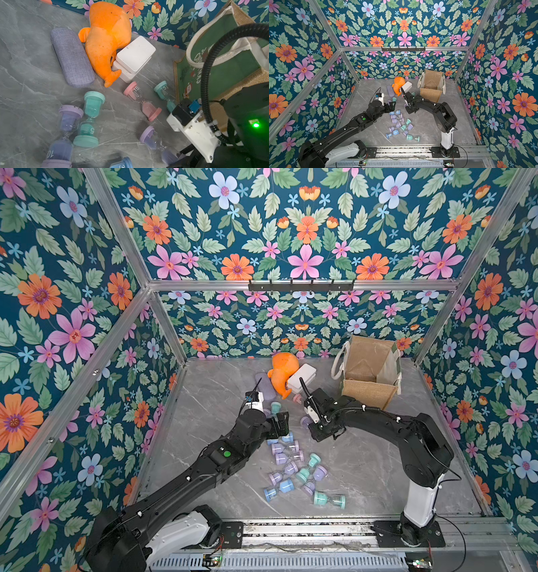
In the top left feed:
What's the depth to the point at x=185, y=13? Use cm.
It's 51.6 cm away.
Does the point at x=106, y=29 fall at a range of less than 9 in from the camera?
No
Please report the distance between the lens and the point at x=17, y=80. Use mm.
Depth: 289 mm.
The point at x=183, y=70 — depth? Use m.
It's roughly 0.473 m from the lens.
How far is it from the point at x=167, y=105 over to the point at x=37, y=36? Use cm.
They're about 36.8 cm apart.
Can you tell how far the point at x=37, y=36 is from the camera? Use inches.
14.1 in, roughly.
